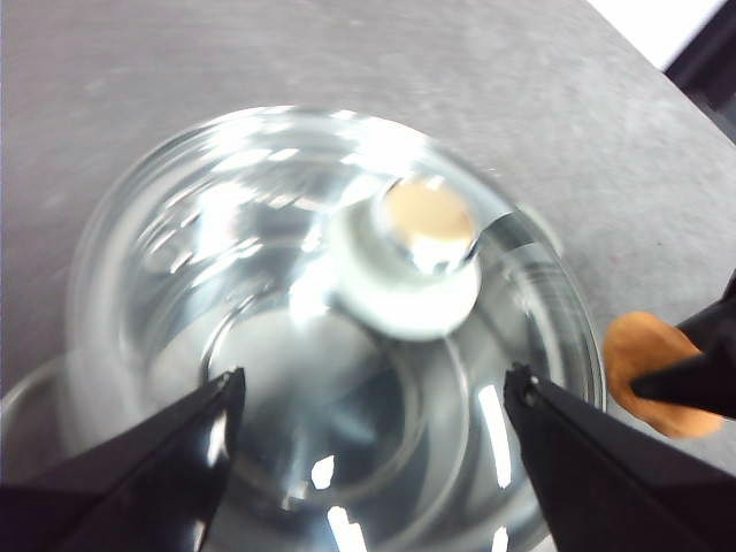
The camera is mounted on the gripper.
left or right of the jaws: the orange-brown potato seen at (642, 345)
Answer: right
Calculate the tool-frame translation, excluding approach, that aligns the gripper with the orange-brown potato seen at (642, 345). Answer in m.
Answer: 0.139 m to the right, 0.059 m down
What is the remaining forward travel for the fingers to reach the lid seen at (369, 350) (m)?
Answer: 0.206 m
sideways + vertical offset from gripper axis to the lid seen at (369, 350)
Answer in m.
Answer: 0.005 m to the left, 0.103 m down
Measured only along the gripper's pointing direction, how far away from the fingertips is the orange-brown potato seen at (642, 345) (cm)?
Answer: 13.1 cm
